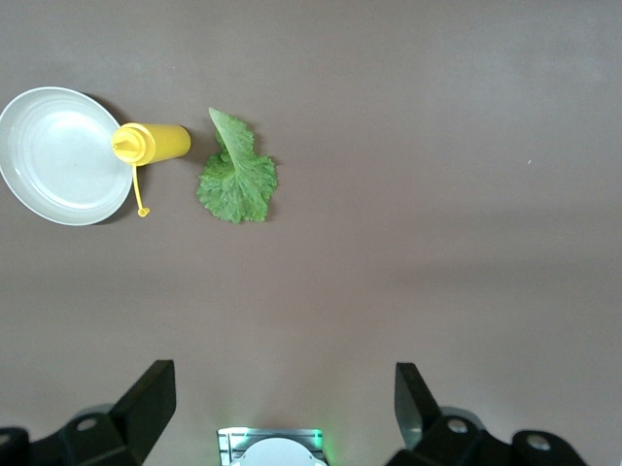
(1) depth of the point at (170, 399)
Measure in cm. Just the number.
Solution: 14.7
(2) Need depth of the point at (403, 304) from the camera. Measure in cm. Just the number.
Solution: 62.5
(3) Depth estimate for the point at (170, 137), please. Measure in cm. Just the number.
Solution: 47.7
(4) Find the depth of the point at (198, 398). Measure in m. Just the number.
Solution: 0.685
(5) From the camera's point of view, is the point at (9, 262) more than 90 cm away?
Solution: No.
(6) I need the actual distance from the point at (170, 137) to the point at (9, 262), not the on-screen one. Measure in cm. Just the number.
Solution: 38.8
